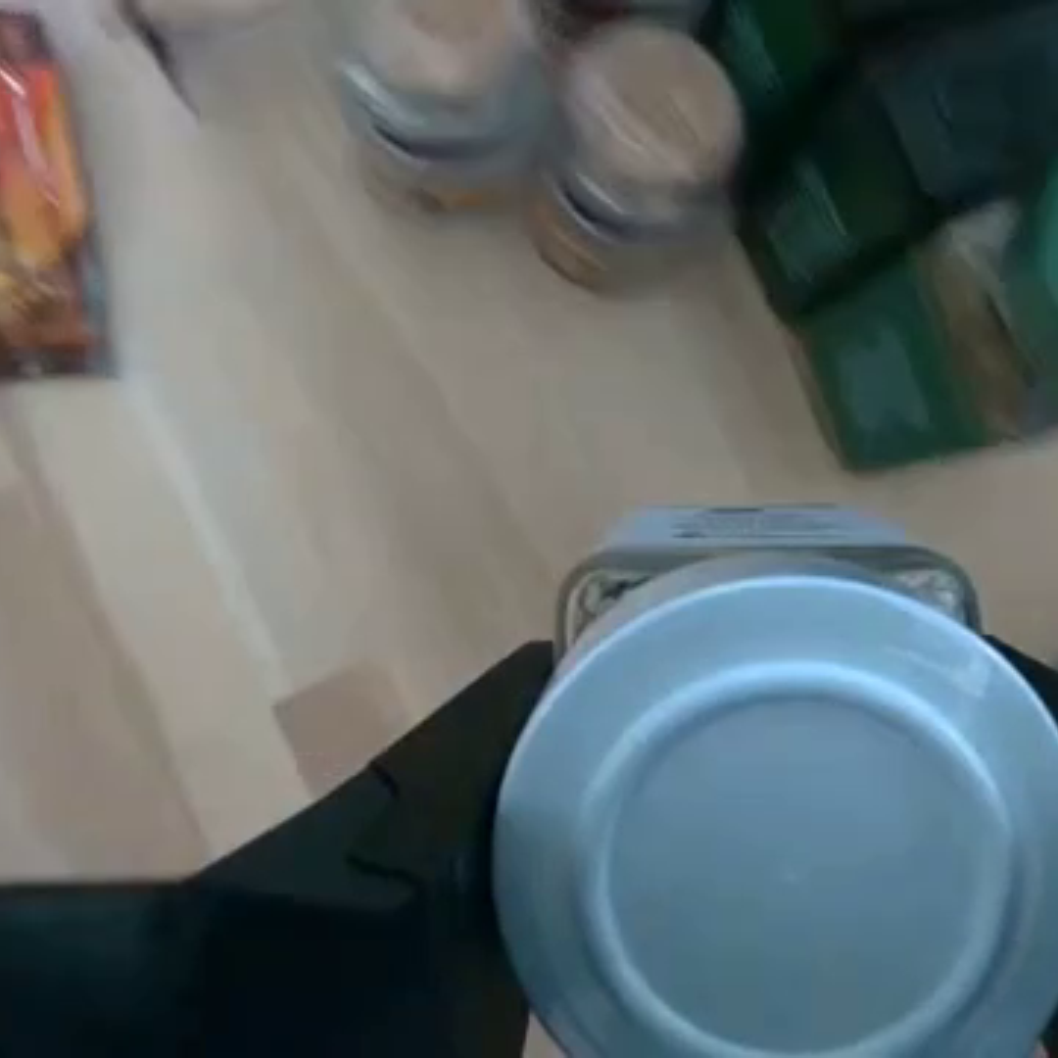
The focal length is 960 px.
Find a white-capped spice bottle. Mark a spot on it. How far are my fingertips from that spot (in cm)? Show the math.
Where the fingertips would meet: at (760, 683), depth ≈ 10.9 cm
White-capped spice bottle: at (627, 210), depth ≈ 18.4 cm
Ahead = object depth - fingertip depth = 18.4 - 10.9 = 7.5 cm
Right of the fingertips ≈ -1.8 cm
Down from the fingertips ≈ -7.8 cm
Distance = √(ahead² + right² + down²) = √(7.5² + (-1.8)² + (-7.8)²) = 11.0 cm
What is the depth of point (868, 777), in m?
0.070
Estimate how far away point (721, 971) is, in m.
0.069
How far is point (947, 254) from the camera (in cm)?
16.3
